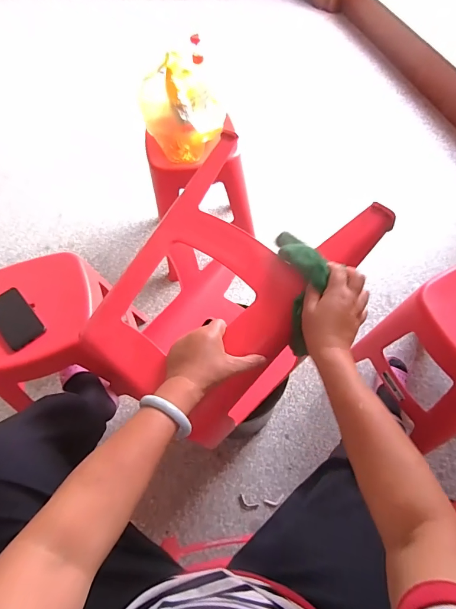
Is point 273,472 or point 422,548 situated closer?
point 422,548

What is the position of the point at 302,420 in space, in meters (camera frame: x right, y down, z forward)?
(0.235, 0.366, 1.112)

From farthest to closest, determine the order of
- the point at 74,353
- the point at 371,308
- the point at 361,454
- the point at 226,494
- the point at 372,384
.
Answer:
1. the point at 371,308
2. the point at 372,384
3. the point at 226,494
4. the point at 74,353
5. the point at 361,454

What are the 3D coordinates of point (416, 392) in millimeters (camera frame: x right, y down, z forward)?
(616, 287, 1143)

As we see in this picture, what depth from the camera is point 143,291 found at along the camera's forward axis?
1.364 metres

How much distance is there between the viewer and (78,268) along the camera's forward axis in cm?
85.8

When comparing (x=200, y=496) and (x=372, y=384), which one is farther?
(x=372, y=384)

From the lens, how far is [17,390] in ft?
2.682

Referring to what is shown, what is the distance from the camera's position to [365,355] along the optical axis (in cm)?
99.5

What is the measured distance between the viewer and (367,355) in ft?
3.252

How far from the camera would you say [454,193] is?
151.7cm

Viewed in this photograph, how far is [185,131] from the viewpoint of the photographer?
963 mm

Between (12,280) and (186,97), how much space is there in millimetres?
627

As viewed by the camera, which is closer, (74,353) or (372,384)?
(74,353)

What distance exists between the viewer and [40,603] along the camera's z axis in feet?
0.913

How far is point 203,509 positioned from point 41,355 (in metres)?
0.616

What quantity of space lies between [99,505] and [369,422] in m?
0.298

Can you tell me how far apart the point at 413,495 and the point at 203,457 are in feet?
2.597

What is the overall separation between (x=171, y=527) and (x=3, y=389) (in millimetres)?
576

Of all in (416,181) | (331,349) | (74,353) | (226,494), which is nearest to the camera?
(331,349)

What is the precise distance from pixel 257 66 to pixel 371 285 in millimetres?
1364

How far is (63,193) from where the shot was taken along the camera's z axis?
1.622 m

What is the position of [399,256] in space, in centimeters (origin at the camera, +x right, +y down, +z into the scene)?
(67.2, -18.8, 137.8)
